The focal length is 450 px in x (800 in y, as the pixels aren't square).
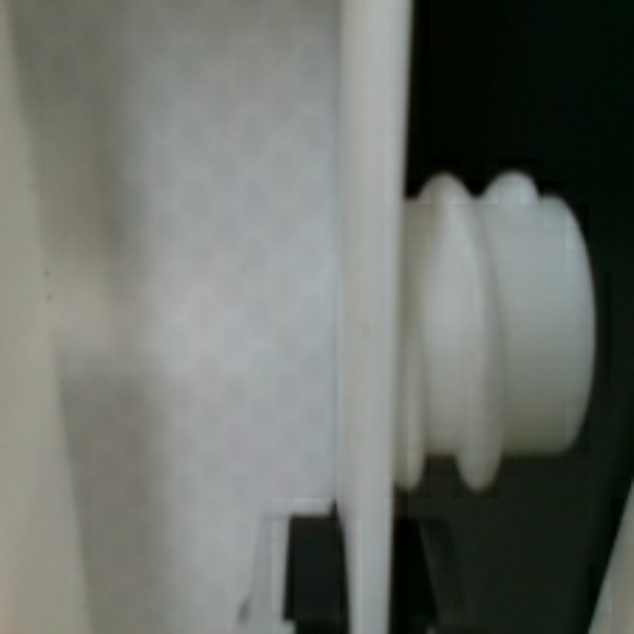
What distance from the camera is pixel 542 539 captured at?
0.106m

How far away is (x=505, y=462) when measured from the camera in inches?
4.01

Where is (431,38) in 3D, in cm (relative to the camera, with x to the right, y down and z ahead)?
(2.0, -2.9, 8.3)

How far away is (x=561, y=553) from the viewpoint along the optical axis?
0.107 meters

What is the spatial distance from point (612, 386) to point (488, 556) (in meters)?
0.035

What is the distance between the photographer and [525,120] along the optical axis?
0.282 ft

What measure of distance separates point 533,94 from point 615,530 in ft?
0.208

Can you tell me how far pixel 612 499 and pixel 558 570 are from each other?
0.60 inches

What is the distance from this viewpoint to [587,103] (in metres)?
0.085

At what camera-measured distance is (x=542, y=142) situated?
3.42 inches

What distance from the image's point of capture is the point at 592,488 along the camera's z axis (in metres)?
0.103

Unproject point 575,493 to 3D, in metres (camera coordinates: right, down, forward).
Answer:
(0.059, 0.024, 0.103)

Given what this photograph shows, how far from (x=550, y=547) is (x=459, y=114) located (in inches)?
2.47

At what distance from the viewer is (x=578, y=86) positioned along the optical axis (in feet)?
0.278

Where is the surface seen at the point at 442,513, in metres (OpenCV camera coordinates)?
(0.028, 0.027, 0.105)

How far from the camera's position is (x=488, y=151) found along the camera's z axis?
0.088 meters

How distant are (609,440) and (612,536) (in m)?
0.016

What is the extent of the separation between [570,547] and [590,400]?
0.072 ft
